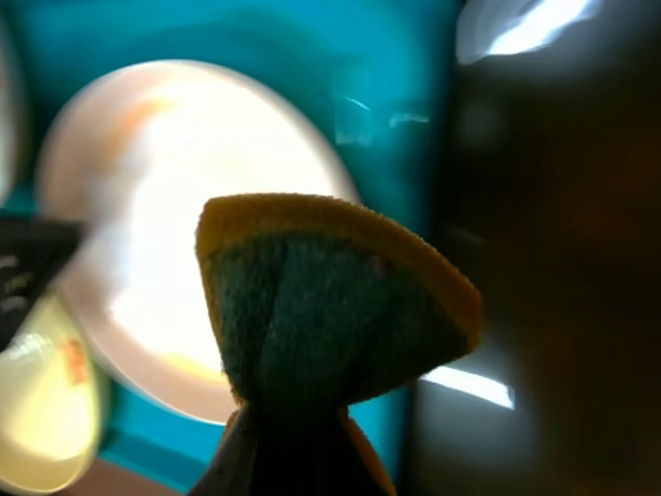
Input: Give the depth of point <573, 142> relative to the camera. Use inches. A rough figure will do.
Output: approximately 7 in
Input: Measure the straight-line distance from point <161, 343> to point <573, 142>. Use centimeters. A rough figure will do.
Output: approximately 23 cm
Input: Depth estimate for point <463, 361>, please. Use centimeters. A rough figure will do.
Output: approximately 21 cm
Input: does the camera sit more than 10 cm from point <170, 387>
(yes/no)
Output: yes
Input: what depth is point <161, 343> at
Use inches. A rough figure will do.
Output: approximately 10 in
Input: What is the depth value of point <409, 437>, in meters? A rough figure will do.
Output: approximately 0.23 m
